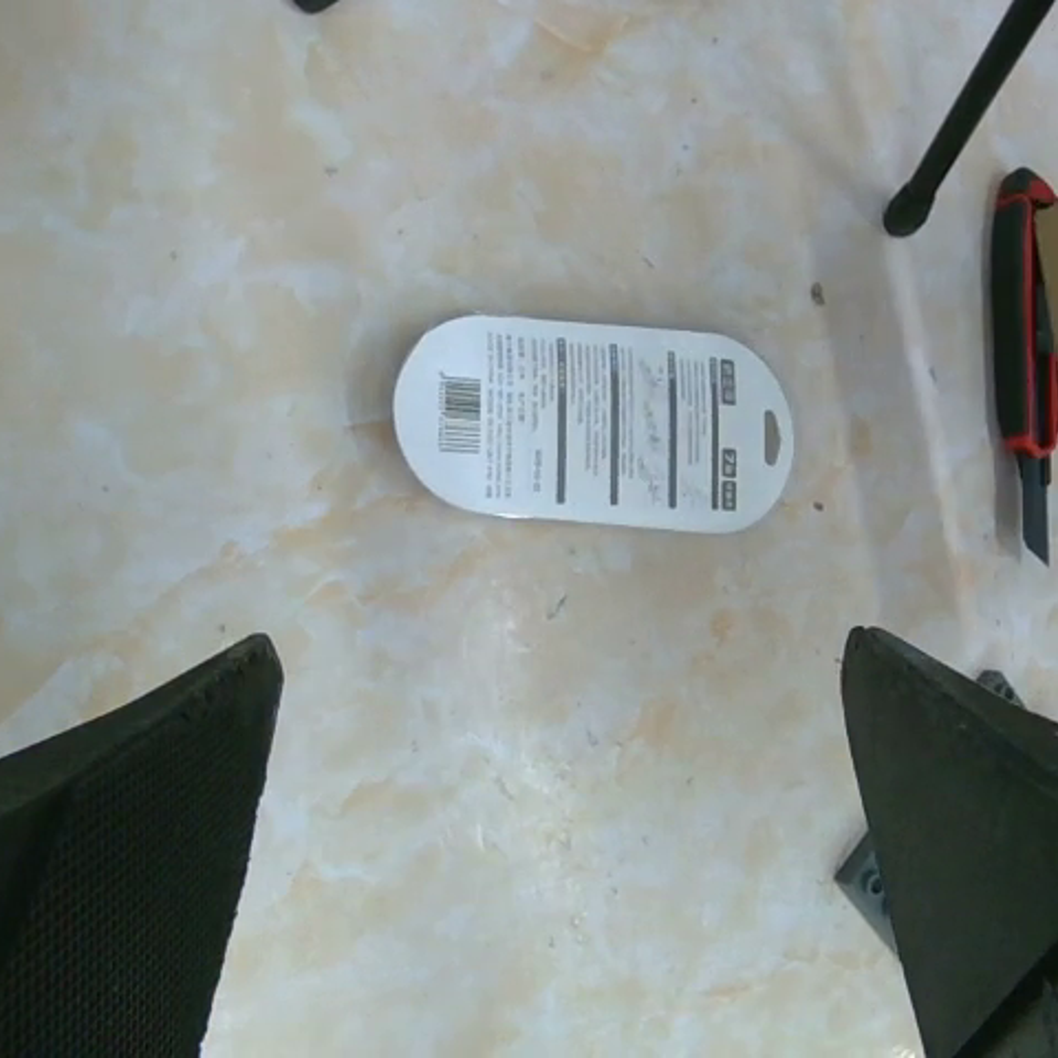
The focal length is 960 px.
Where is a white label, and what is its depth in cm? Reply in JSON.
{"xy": [567, 419], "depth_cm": 34.8}
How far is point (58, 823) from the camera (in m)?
0.082
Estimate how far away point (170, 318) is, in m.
0.311
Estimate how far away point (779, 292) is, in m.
0.417
